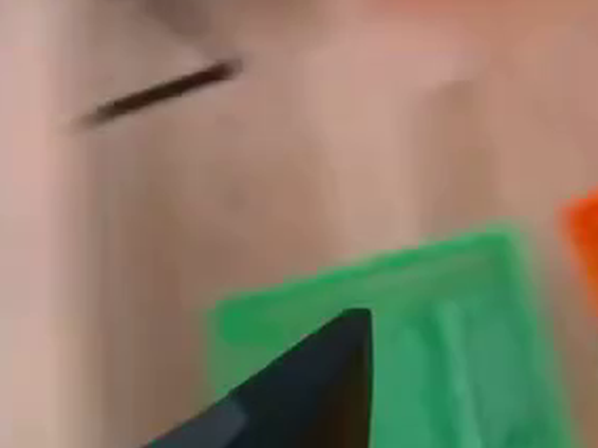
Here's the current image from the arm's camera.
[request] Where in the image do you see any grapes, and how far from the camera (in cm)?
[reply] I can't spot any grapes.
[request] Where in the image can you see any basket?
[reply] (451, 370)
